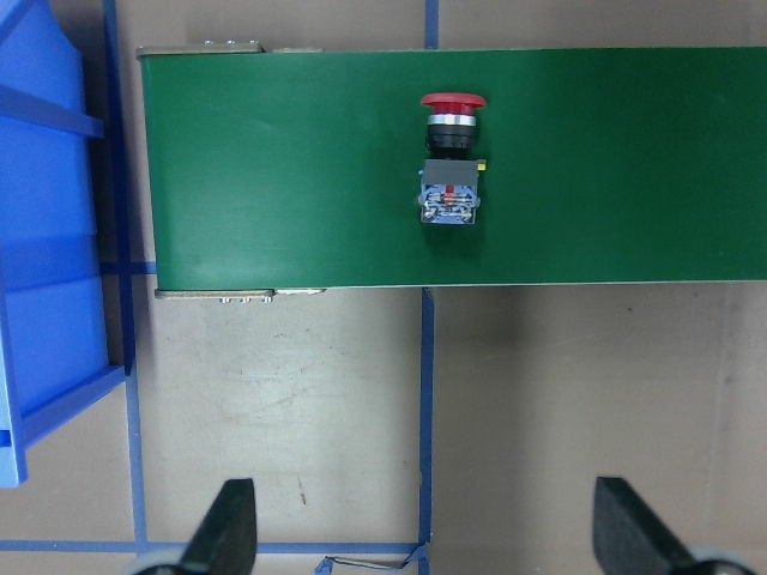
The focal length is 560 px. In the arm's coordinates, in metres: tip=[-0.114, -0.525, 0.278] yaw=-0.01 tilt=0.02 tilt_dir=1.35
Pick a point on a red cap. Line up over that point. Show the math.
Red cap: at (448, 102)
Spot straight below the gripper: (403, 329)
Offset right in the picture ≈ 0.028 m
Offset up in the picture ≈ 0.156 m
Picture right, in the arm's axes = (cos(yaw), sin(yaw)) = (cos(-0.01), sin(-0.01)) = (1.000, -0.010)
Picture up, in the arm's axes = (-sin(yaw), cos(yaw)) = (0.010, 1.000)
Move = offset right · picture right + offset up · picture up = 0.028 · (1.000, -0.010) + 0.156 · (0.010, 1.000) = (0.030, 0.156) m
Target = tip + move = (-0.114, -0.525) + (0.030, 0.156) = (-0.084, -0.369) m
Length of the move = √(0.030² + 0.156²) = 0.159 m
Lined up already (within 0.02 m)? 0.159 ≥ 0.02, so no
